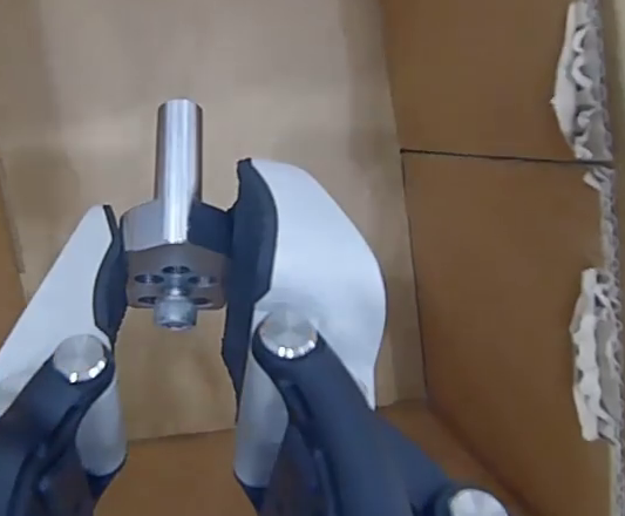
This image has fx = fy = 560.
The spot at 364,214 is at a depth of 12.7in.
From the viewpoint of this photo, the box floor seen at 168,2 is 10.9in away.
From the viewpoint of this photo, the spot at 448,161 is 10.5in away.
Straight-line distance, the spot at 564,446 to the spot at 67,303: 7.6in.
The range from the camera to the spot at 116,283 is 4.2in.
